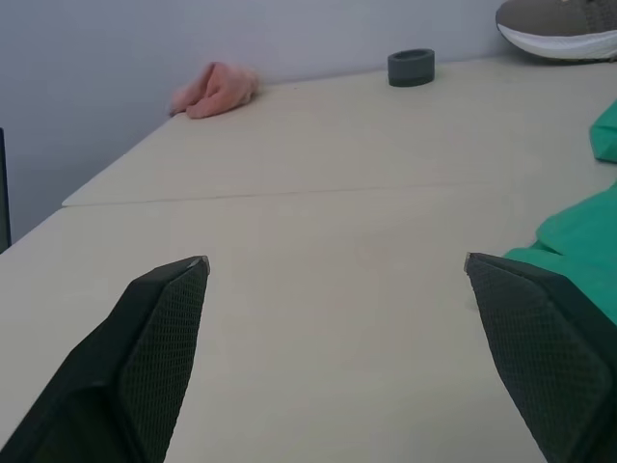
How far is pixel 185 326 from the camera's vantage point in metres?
0.08

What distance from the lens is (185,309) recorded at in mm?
85

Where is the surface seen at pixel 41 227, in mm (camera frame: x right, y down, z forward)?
(-267, -5, 379)

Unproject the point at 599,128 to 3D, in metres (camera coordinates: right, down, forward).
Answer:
(0.231, -0.082, 0.299)

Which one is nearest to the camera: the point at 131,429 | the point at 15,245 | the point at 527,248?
the point at 131,429

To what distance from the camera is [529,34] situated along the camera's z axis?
1.566 ft

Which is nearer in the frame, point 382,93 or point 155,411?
point 155,411

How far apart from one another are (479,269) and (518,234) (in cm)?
16.0

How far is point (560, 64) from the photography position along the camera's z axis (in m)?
0.48

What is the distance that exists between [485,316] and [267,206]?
0.792 feet

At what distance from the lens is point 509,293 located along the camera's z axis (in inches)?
3.21

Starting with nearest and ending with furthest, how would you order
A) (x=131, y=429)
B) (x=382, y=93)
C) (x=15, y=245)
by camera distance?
(x=131, y=429) < (x=15, y=245) < (x=382, y=93)

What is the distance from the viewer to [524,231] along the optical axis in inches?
9.23

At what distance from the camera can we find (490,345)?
0.09m

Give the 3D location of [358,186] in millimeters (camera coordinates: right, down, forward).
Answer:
(42, -38, 320)

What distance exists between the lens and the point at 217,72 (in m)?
0.56

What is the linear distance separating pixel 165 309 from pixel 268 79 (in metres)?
0.64

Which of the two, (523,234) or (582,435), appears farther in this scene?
(523,234)

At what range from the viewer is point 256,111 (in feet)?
1.82

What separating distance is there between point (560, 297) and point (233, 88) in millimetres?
566

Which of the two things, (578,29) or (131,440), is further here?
(578,29)

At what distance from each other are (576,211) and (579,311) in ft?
0.59
